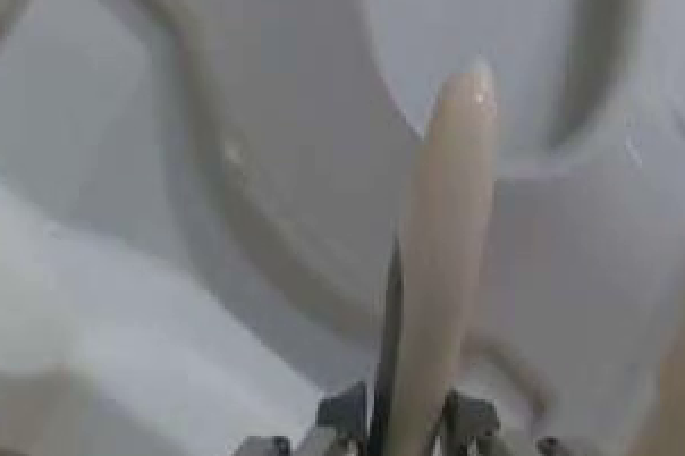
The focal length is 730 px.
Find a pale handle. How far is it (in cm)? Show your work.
Pixel: (438, 232)
Opposite edges: (405, 279), (474, 292)
Size in the image = sqrt((474 - 405)^2 + (292 - 279)^2) = 70 px
True size ≈ 1.6 cm
Depth = focal length * true size / size in the image = 730 * 1.6 / 70 = 16.7 cm
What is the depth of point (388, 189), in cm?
34.9
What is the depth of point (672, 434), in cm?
72.8
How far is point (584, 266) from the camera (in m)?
0.405
